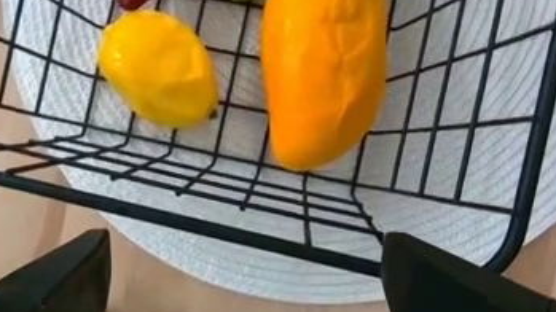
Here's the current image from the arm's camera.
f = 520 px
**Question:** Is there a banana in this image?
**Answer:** no

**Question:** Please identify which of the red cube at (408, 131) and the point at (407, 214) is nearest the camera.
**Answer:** This image doesn't seem to have a red cube in it.

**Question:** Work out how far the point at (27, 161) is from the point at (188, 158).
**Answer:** It comes to 3.7in.

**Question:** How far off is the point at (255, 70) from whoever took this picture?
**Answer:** Close to 11.3in.

